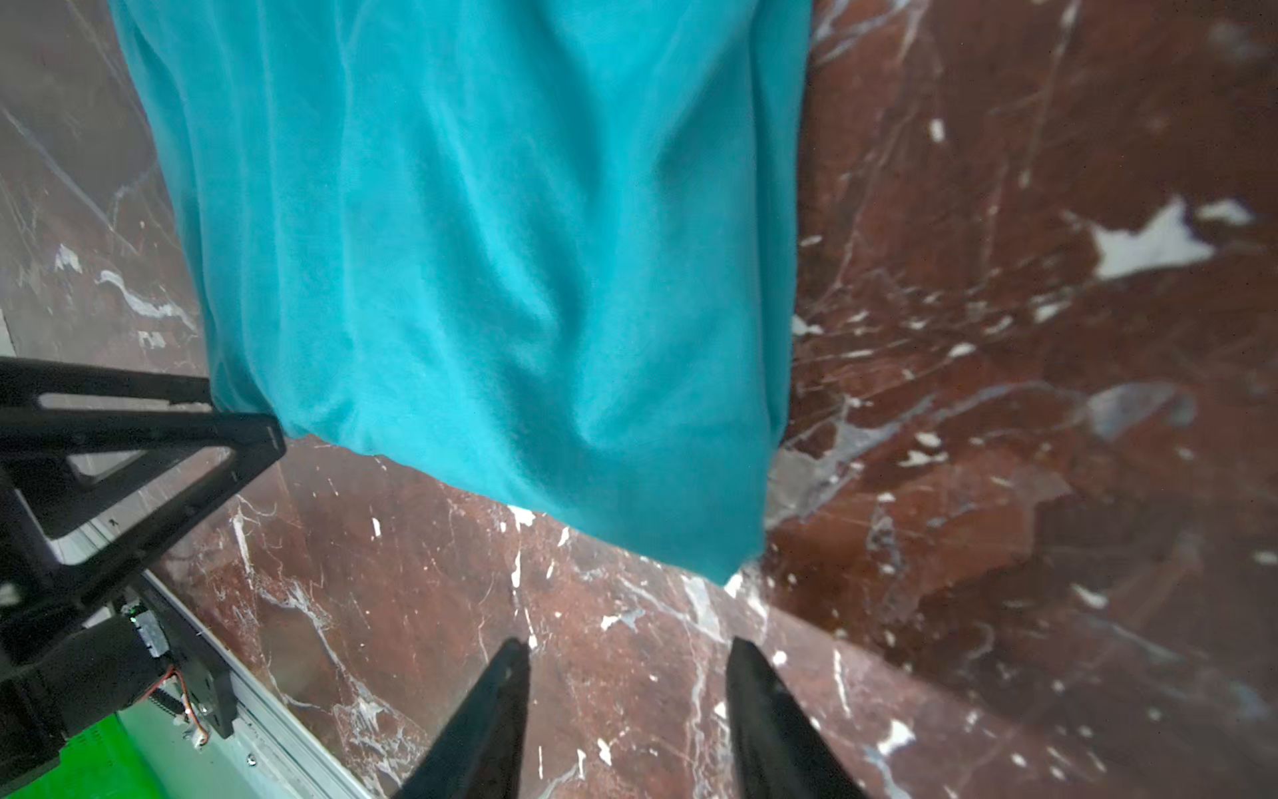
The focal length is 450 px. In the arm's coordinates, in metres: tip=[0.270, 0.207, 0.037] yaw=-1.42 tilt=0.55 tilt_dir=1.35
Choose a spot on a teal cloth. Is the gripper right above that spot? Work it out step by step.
Teal cloth: pixel (481, 195)
Going straight down, the gripper lands at: (674, 576)
Gap right in the image ≈ -0.035 m
Gap up in the image ≈ 0.087 m
Image right, in the arm's axes = (cos(yaw), sin(yaw)) = (cos(-1.42), sin(-1.42)) = (0.150, -0.989)
Image up, in the arm's axes = (-sin(yaw), cos(yaw)) = (0.989, 0.150)
Move = gap right × image right + gap up × image up = -0.035 × (0.150, -0.989) + 0.087 × (0.989, 0.150) = (0.081, 0.048) m
Target = tip + move = (0.270, 0.207) + (0.081, 0.048) = (0.351, 0.255) m
Distance to move = √(0.081² + 0.048²) = 0.094 m
Lined up (within 0.02 m)? 0.094 ≥ 0.02, so no
